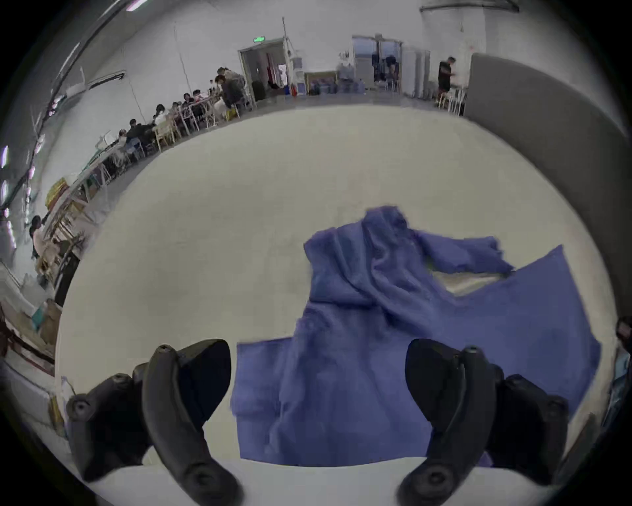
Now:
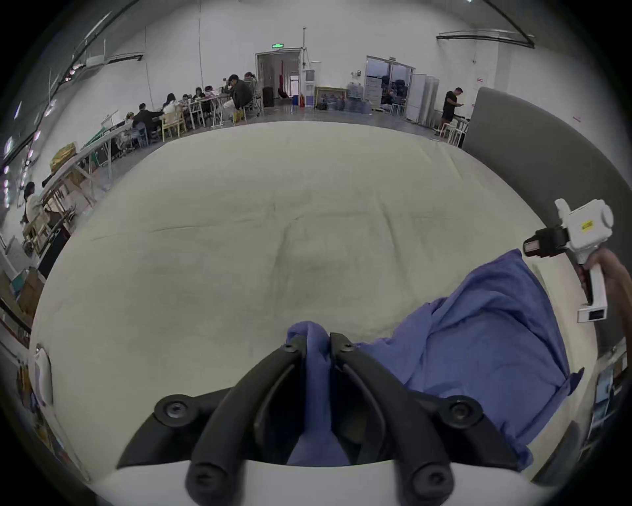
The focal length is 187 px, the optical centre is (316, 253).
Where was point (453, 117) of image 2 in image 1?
[450, 86]
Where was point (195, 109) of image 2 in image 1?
[187, 115]
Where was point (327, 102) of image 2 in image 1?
[319, 87]
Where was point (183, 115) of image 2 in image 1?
[175, 122]
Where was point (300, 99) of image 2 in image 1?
[291, 88]
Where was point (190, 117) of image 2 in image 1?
[183, 123]
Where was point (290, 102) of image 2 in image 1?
[282, 92]
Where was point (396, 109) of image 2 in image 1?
[390, 85]
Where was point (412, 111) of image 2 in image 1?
[407, 85]
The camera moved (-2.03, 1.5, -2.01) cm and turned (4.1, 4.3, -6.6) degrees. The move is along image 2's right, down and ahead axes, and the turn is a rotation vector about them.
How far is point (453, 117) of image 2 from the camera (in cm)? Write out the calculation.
Match in image 1: (450, 86)
Lens distortion: too large to triangulate
Depth by eye ≈ 334.8 cm
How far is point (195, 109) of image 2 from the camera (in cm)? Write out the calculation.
Match in image 1: (187, 115)
Lens distortion: too large to triangulate
Depth by eye ≈ 299.1 cm
